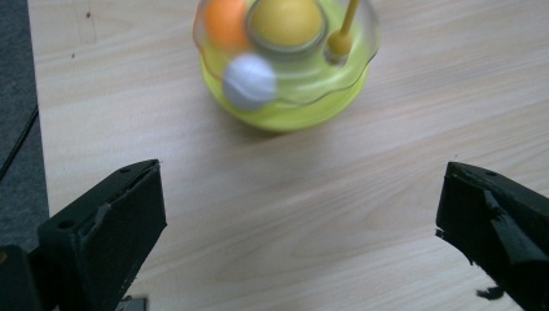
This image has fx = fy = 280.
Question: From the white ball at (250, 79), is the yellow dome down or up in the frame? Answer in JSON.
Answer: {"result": "up"}

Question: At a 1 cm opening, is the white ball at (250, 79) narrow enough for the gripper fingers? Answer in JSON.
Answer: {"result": false}

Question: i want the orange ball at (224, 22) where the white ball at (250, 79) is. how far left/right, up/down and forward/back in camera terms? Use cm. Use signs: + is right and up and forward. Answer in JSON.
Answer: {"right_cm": 1.2, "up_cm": -2.7, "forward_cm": -0.6}

